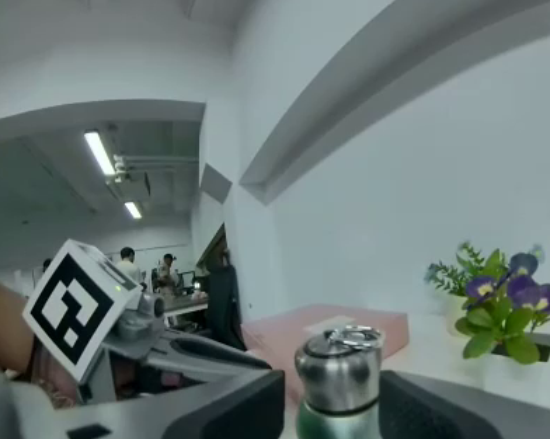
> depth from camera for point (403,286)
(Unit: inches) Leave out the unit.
19.2
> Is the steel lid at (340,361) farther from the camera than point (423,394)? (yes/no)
Yes
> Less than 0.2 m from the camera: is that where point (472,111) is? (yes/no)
No
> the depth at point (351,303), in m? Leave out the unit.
0.676
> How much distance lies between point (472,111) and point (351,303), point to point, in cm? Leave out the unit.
67.6
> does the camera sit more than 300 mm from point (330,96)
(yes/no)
Yes
